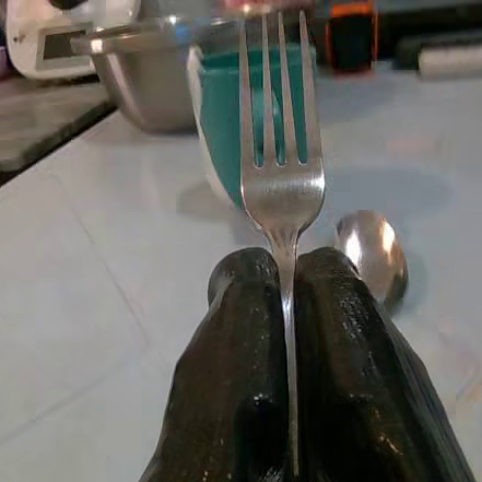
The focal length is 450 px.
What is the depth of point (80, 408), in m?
0.183
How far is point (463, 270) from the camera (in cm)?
22.6
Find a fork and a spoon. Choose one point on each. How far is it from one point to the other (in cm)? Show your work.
Fork: at (279, 164), depth ≈ 12.4 cm
Spoon: at (371, 253), depth ≈ 21.5 cm
Offset in the image plane ≈ 5.7 cm
Depth offset = 21.5 − 12.4 = 9.1 cm
Straight-line distance = √(offset in the image plane² + depth offset²) = √(5.7² + 9.1²) = 10.7 cm
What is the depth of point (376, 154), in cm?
36.8
